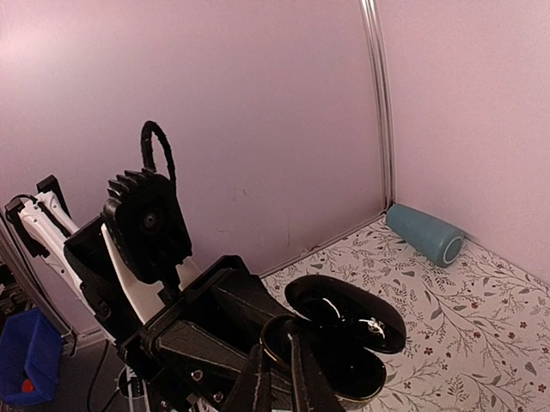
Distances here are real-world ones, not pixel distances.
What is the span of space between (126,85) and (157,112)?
8.7 centimetres

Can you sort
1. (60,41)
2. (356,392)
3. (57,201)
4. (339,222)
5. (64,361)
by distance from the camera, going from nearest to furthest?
(356,392), (57,201), (60,41), (64,361), (339,222)

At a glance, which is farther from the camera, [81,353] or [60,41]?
[81,353]

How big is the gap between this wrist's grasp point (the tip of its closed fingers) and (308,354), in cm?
1.6

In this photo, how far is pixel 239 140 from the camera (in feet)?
2.10

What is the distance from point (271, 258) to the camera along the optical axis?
0.80 metres

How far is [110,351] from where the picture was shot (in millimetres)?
563

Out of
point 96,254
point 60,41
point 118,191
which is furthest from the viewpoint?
point 60,41

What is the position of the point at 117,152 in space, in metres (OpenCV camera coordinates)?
(-0.326, -0.107, 0.536)

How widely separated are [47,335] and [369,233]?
0.90 meters

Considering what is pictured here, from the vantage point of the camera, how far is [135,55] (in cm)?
48.0

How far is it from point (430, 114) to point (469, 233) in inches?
12.50

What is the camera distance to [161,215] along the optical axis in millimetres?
132

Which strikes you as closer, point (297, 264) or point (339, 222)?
point (297, 264)

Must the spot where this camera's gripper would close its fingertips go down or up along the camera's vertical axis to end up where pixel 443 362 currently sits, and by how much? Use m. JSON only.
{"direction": "down", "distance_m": 0.225}

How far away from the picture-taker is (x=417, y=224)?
63.9 cm

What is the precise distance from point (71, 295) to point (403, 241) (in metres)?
0.86

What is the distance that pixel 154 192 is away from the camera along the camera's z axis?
0.416 ft

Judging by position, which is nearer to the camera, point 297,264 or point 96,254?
point 96,254

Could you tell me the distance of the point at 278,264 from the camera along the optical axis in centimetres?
81.3

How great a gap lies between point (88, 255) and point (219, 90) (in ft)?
1.58

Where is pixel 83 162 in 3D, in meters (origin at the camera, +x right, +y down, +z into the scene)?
(-0.396, -0.086, 0.510)

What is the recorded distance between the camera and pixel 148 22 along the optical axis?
464 millimetres

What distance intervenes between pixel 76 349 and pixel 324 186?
2.632 ft

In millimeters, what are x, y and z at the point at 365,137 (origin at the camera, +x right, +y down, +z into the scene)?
(251, -188, 785)

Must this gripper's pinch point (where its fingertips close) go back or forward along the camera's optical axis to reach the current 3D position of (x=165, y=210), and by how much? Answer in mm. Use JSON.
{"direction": "forward", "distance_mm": 40}

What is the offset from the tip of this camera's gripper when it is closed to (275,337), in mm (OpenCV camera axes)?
(-2, 0, 13)
